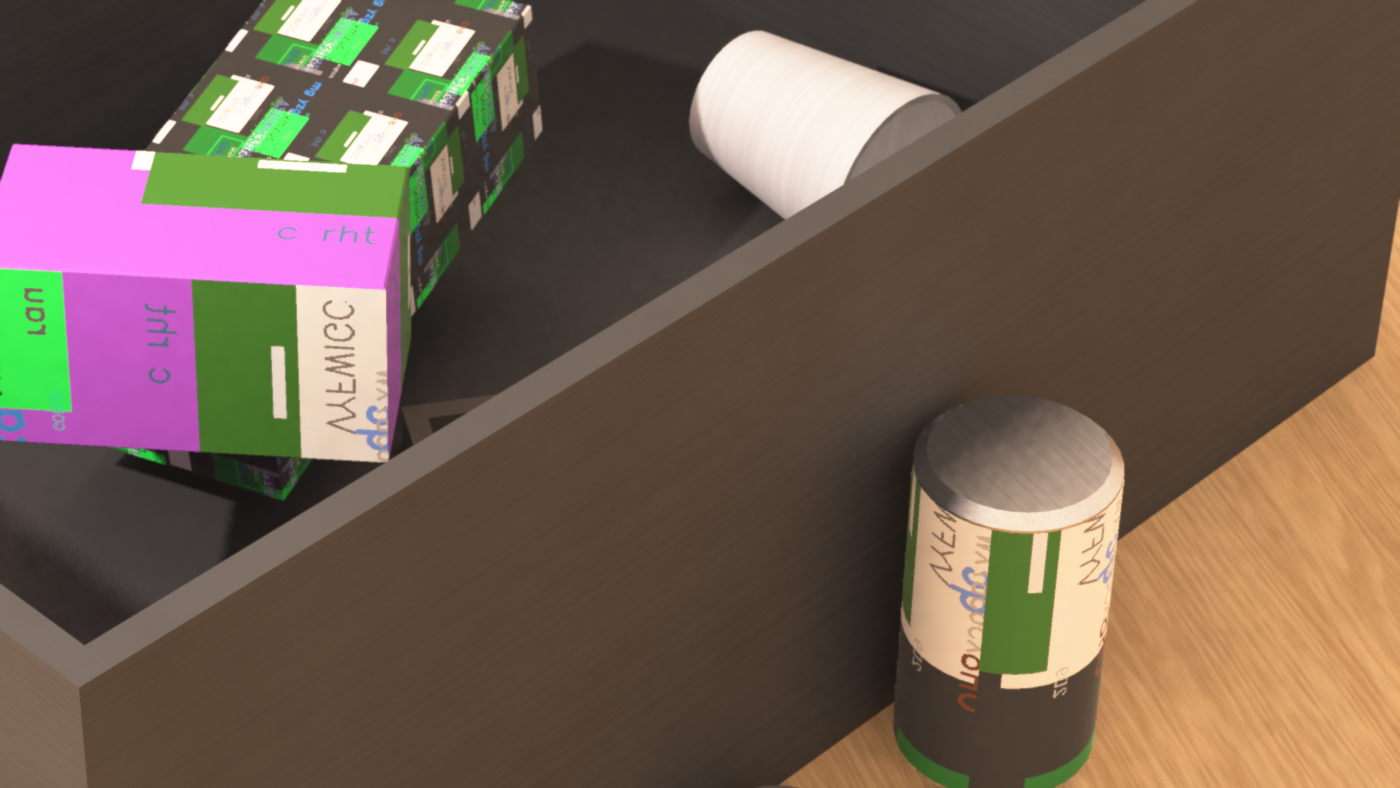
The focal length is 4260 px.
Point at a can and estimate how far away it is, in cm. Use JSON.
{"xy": [1006, 593], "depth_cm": 132.1}
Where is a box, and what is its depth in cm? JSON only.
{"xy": [203, 302], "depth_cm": 132.4}
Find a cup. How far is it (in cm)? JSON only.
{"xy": [804, 118], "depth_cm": 156.8}
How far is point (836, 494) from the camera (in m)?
1.33
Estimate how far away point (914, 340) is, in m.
1.32
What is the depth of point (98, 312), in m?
1.33
